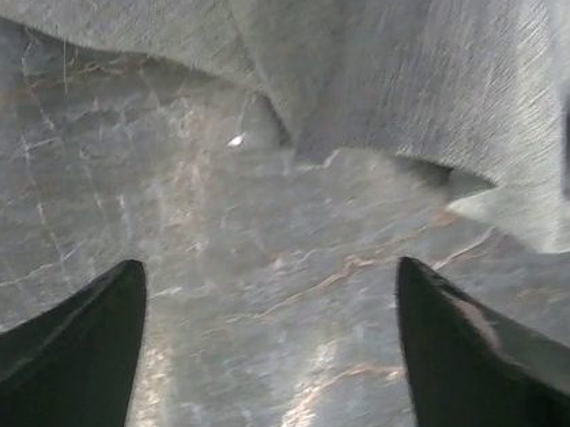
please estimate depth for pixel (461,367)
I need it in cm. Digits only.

9.7

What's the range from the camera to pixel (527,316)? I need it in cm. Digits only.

32.2

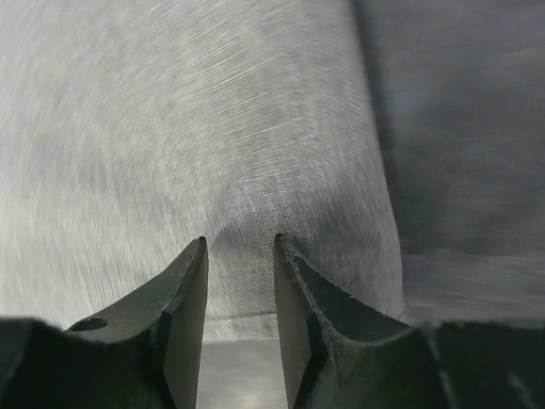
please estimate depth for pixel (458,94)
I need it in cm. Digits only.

12.5

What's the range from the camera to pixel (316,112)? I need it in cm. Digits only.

13.5

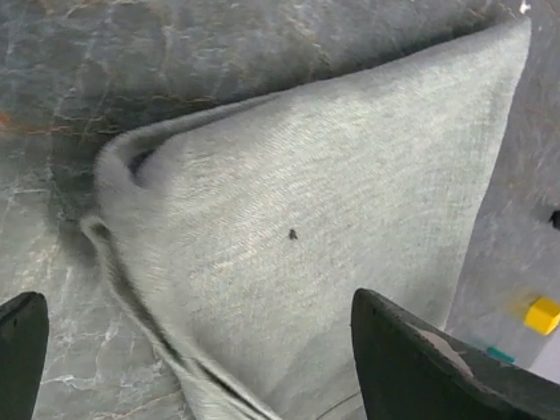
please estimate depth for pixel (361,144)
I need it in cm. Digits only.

24.1

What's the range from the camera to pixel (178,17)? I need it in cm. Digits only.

16.6

